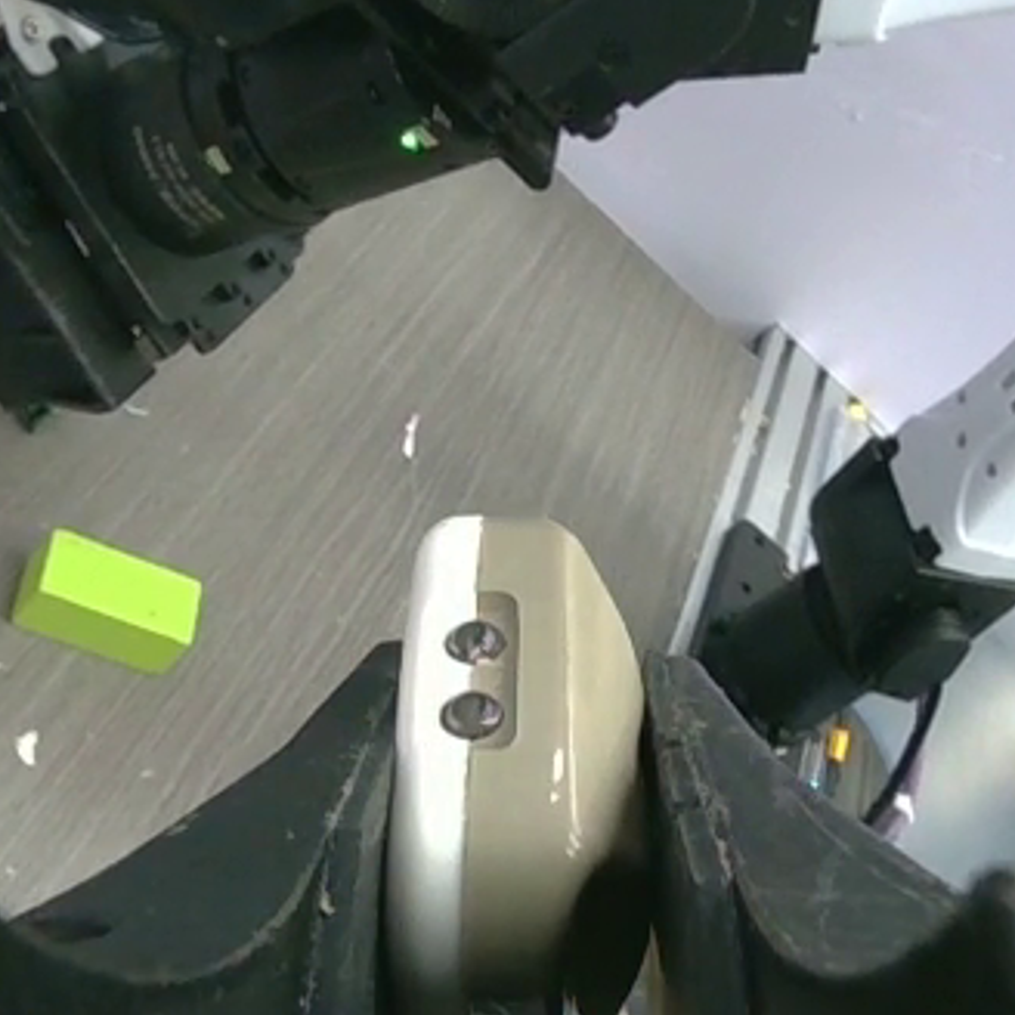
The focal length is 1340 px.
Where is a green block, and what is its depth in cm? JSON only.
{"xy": [106, 601], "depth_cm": 40.9}
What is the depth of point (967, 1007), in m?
0.040
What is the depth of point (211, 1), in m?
0.280
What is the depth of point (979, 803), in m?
0.714
